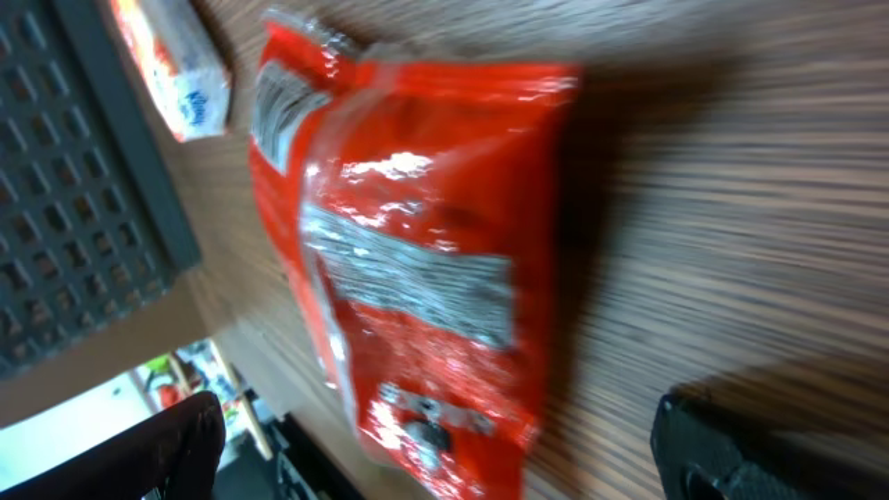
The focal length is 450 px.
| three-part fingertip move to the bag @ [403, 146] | 0.6 cm to the left, 5.5 cm up and 0.5 cm forward |
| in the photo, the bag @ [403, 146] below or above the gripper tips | above |
